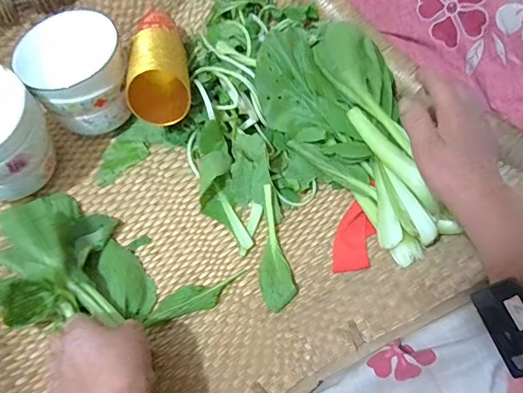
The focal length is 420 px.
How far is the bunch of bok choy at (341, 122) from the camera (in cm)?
48.9
